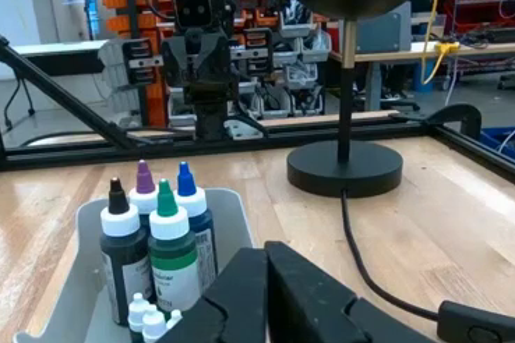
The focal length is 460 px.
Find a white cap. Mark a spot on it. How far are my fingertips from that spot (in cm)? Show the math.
Where the fingertips would meet: at (265, 258), depth ≈ 10.9 cm
White cap: at (169, 227), depth ≈ 31.7 cm
Forward = object depth - fingertip depth = 31.7 - 10.9 = 20.8 cm
Right of the fingertips ≈ -4.7 cm
Down from the fingertips ≈ 1.4 cm
Total distance = √(forward² + right² + down²) = √(20.8² + (-4.7)² + 1.4²) = 21.4 cm
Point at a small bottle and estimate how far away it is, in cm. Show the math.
Location: (123, 240)
Edges: (117, 178), (129, 295)
Size in pixels = √((129 - 117)² + (295 - 178)²) = 118 px
True size ≈ 9.0 cm
Distance from the camera = focal length · true size / size in pixels = 460 · 9.0 / 118 = 35.1 cm
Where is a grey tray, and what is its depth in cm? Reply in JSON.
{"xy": [83, 329], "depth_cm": 34.2}
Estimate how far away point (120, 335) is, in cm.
35.0
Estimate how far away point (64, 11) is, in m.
4.550
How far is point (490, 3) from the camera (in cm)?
348.0
